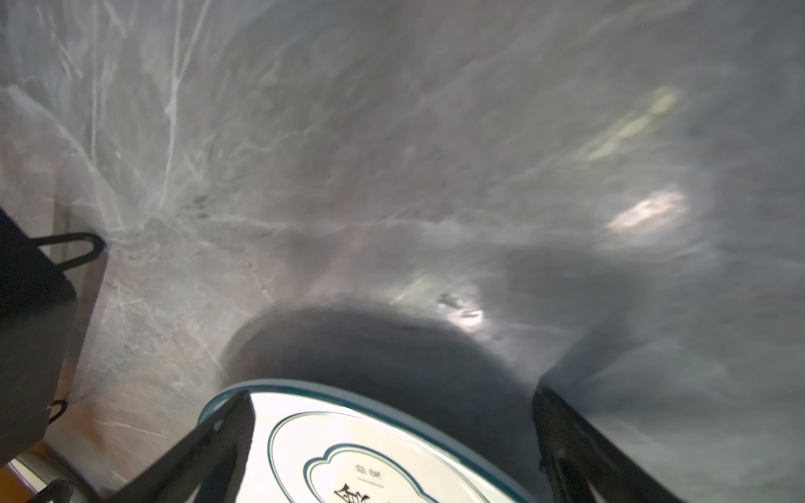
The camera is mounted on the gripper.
Fingertips to the white plate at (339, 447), what's the distance?
Answer:
About 65 mm
